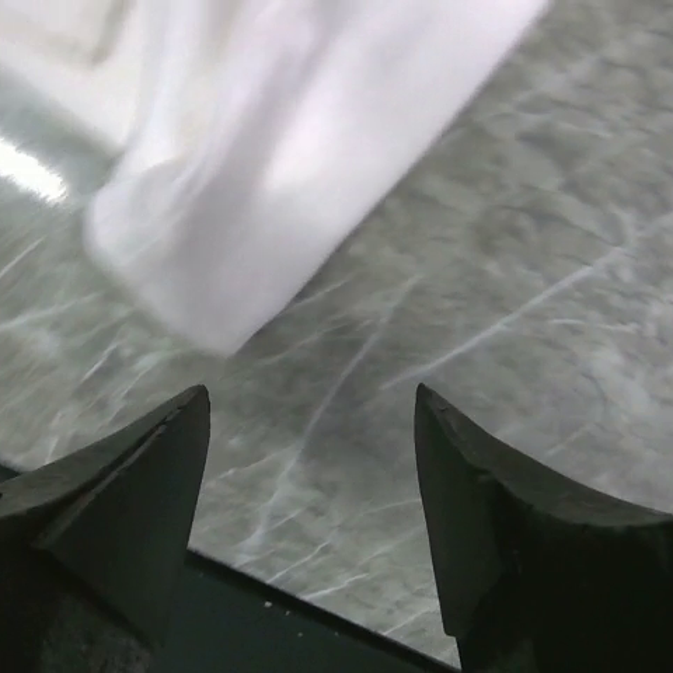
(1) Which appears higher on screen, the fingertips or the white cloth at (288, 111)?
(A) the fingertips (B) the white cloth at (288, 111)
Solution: (B)
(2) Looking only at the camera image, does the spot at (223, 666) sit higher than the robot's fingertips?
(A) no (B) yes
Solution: (A)
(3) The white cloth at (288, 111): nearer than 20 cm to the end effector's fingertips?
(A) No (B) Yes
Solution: (B)
